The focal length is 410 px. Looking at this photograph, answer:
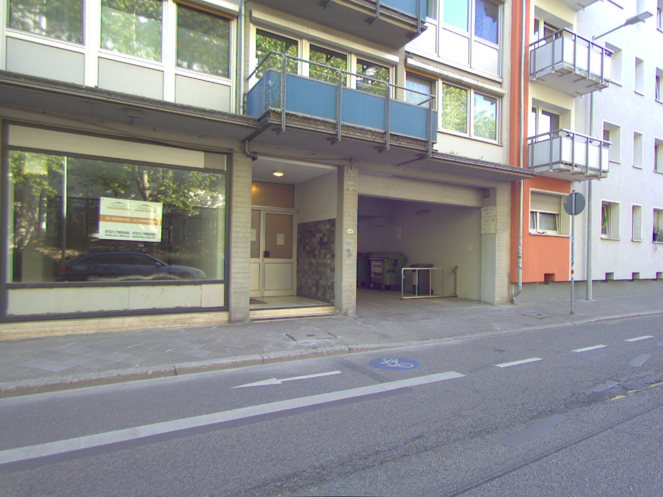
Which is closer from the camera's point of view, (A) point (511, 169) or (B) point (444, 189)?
(A) point (511, 169)

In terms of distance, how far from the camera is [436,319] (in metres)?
9.10

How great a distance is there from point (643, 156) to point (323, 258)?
1452cm

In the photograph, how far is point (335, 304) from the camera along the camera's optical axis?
9494mm

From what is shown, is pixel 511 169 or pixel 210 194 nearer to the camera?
pixel 210 194

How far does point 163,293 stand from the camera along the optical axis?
304 inches

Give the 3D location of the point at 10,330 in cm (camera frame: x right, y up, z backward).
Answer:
(-507, -125, -656)

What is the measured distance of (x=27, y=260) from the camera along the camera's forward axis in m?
10.9

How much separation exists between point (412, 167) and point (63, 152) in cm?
748

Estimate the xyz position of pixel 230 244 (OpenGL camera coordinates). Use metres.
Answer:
(-2.02, 0.08, -8.20)

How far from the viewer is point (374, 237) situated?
1758 centimetres

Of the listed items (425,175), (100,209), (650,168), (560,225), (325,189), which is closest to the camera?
(100,209)

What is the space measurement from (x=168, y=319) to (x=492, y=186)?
9439 millimetres

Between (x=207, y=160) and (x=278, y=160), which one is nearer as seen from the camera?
(x=207, y=160)

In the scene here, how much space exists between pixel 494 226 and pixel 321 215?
17.7 ft

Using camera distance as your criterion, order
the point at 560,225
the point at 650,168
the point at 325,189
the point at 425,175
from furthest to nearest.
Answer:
the point at 650,168, the point at 560,225, the point at 425,175, the point at 325,189

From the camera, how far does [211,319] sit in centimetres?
814

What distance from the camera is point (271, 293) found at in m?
11.2

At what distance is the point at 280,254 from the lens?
11.4 m

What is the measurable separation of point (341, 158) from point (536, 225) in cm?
772

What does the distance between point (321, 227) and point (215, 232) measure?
102 inches

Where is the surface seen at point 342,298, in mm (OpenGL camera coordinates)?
(260, -1118, -9471)

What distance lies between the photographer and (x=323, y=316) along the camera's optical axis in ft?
29.0
